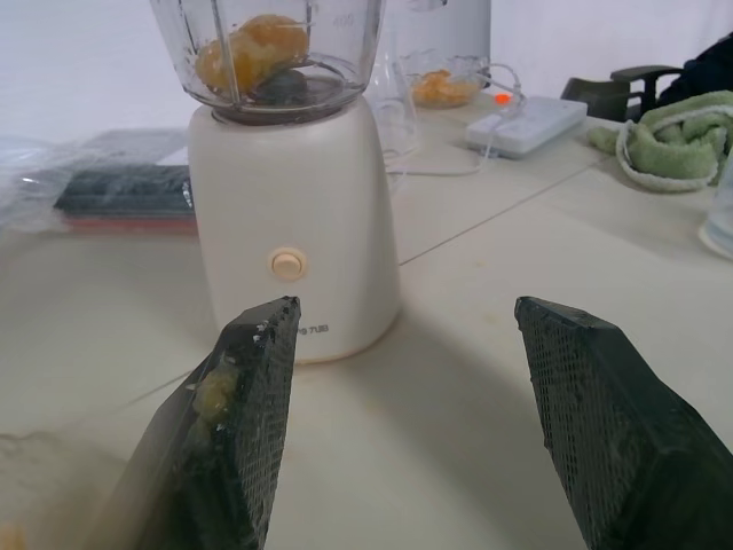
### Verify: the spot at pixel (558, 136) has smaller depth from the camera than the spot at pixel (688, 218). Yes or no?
no

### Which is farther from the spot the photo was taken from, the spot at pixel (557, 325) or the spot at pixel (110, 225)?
the spot at pixel (110, 225)

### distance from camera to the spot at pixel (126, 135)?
57.0cm

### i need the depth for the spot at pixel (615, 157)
54.0cm

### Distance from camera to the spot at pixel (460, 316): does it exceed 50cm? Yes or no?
no

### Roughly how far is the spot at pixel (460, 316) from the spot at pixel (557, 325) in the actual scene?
24.7cm

